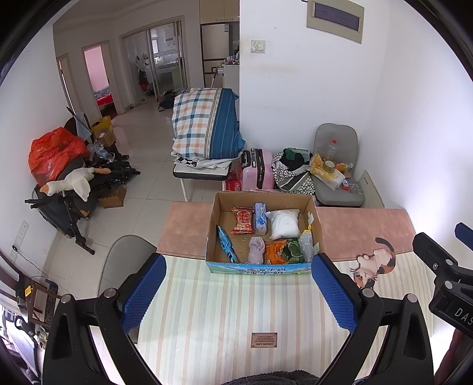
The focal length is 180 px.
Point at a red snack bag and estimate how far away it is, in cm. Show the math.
Position in the image: (242, 220)
Endpoints: (242, 207), (242, 234)
Size in pixels = 234 - 207 = 27 px
True size ≈ 10.1 cm
Distance from the camera = focal length × true size / size in pixels = 180 × 10.1 / 27 = 67.3 cm
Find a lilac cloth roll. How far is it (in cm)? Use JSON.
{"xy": [256, 250], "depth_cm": 56.3}
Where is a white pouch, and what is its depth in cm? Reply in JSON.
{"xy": [283, 223], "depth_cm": 60.3}
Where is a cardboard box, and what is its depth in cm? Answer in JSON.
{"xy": [262, 231], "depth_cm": 62.2}
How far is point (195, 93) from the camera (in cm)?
126.2
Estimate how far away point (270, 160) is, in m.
1.310
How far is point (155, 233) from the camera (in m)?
1.495
